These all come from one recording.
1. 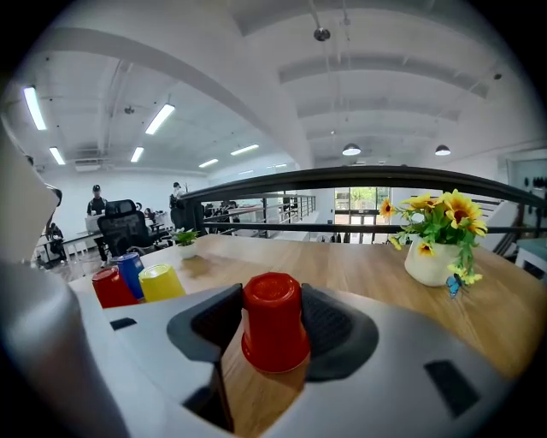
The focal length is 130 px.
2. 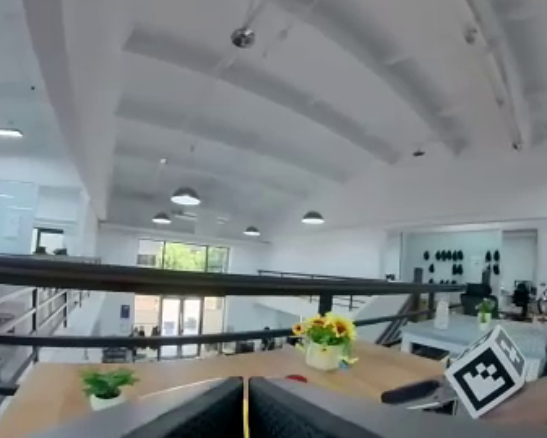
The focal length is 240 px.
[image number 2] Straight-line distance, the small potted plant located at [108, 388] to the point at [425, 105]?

Approx. 15.1 feet

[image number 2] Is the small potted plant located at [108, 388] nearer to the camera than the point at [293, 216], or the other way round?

The small potted plant located at [108, 388]

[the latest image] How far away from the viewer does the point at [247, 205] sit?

Approx. 24.1 feet

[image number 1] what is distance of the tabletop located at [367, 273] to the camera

Approx. 0.7 feet

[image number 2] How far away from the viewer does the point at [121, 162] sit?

Approx. 16.8 feet

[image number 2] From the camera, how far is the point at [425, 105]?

Approx. 11.4 feet

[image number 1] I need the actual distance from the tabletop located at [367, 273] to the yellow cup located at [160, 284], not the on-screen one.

Approx. 1.1 feet

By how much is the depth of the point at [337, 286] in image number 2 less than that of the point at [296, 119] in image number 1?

6.8 feet

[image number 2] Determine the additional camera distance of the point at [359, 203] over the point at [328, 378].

Approx. 17.7 feet

